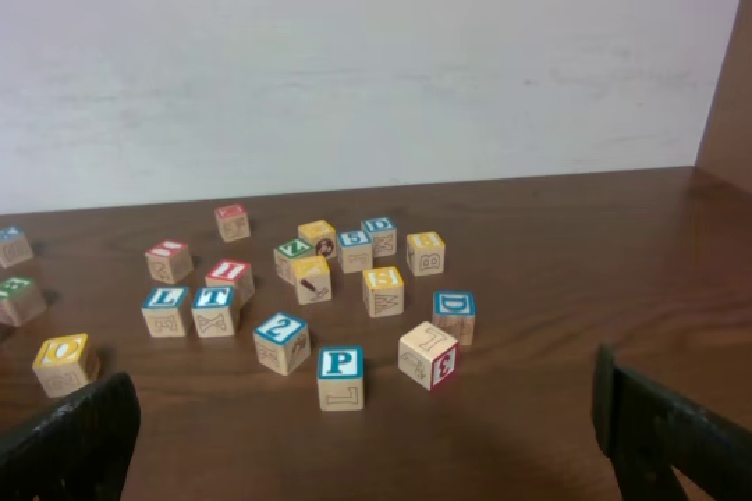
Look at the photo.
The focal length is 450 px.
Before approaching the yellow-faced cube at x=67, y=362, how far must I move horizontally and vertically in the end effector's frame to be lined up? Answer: Left by 20.5 cm; down by 12.9 cm.
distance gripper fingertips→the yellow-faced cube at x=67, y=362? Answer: 29.9 cm.
